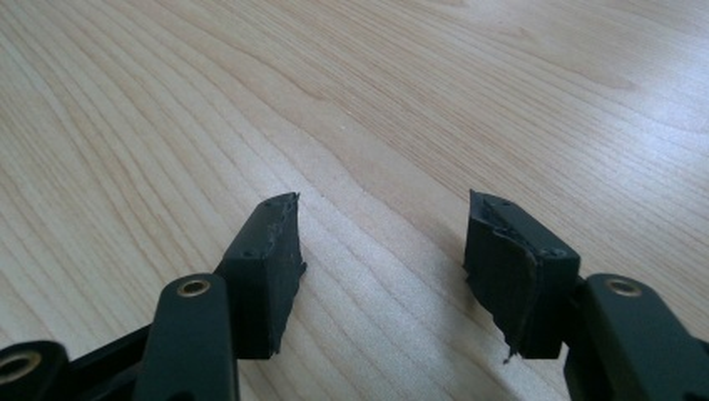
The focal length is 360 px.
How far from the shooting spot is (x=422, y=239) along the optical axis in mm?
114

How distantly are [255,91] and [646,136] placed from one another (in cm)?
15.2

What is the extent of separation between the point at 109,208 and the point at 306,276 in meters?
0.071

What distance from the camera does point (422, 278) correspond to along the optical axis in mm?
107

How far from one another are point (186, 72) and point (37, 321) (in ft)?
0.344

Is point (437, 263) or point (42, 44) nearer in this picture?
point (437, 263)

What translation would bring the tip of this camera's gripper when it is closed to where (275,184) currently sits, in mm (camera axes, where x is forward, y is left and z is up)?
(12, 36, 12)

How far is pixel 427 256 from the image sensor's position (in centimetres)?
11.1

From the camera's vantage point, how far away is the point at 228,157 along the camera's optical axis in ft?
0.429

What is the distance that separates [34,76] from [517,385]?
214 mm

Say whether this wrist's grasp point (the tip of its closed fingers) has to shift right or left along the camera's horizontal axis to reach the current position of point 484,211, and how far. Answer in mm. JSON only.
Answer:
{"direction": "right", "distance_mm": 22}

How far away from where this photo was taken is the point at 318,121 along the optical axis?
0.459 ft

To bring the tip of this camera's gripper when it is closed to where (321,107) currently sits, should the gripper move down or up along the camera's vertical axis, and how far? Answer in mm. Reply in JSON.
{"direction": "up", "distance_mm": 43}

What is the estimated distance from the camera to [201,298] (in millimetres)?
61

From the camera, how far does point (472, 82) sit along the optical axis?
15.1cm

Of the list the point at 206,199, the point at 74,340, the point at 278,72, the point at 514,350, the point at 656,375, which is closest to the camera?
the point at 656,375

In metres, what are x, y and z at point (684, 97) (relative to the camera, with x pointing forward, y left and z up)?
(0.146, -0.134, 0.041)

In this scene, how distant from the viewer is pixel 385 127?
138mm

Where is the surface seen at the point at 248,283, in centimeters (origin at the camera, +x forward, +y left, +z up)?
(6.6, 1.9, -1.5)

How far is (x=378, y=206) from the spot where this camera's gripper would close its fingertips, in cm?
0.9

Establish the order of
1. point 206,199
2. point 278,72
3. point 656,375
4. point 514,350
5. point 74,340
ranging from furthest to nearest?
point 278,72 → point 206,199 → point 74,340 → point 514,350 → point 656,375

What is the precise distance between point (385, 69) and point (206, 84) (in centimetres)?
7.5

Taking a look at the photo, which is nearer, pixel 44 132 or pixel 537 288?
pixel 537 288

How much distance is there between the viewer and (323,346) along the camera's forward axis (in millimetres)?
97

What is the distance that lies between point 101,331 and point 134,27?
0.143 m

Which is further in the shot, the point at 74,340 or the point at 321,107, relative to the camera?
the point at 321,107

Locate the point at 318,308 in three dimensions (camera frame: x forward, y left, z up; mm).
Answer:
(103, 10, -31)
